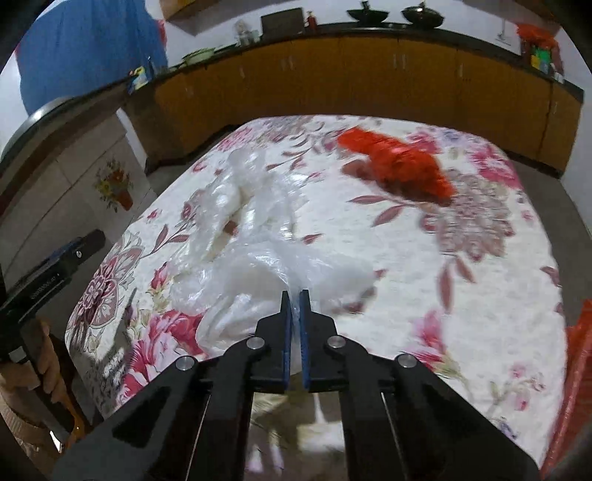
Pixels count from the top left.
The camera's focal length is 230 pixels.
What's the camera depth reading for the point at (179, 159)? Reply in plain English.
The camera sees the point at (179, 159) at a depth of 159.7 centimetres.
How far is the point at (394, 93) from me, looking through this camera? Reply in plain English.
The camera depth at the point at (394, 93) is 115.3 centimetres.
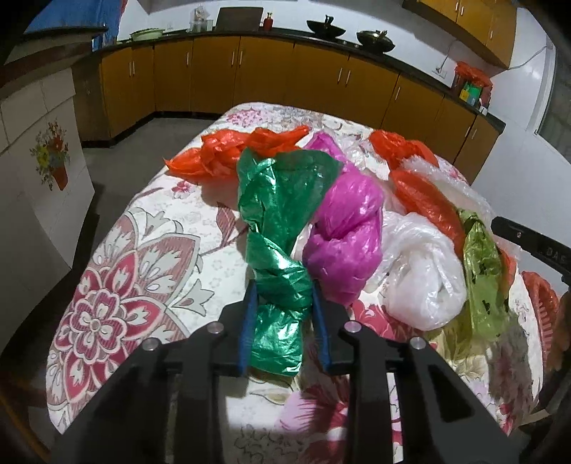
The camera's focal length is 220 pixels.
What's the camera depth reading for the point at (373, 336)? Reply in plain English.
The camera sees the point at (373, 336) at a depth of 7.1 centimetres.
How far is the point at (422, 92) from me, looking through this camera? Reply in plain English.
The camera depth at the point at (422, 92) is 112.3 centimetres.
